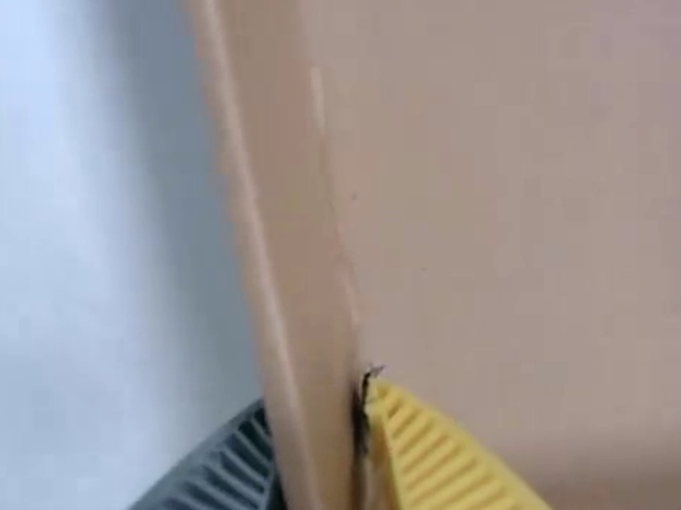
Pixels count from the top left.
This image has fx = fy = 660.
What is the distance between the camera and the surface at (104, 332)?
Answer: Estimated at 133 millimetres.
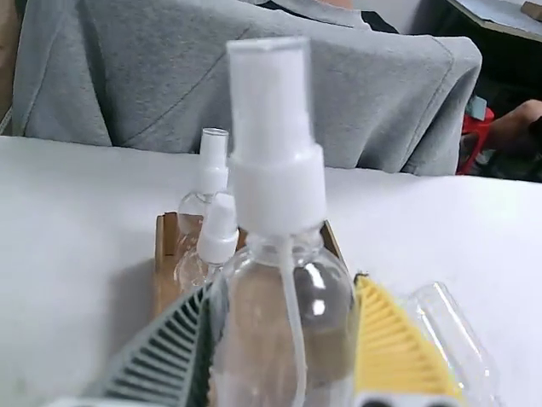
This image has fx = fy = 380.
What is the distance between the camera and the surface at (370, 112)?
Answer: Estimated at 402 millimetres.
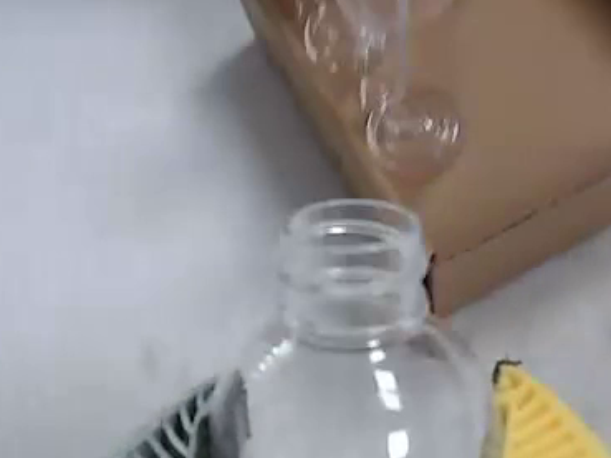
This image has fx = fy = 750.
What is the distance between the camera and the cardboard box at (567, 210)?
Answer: Estimated at 259 millimetres.
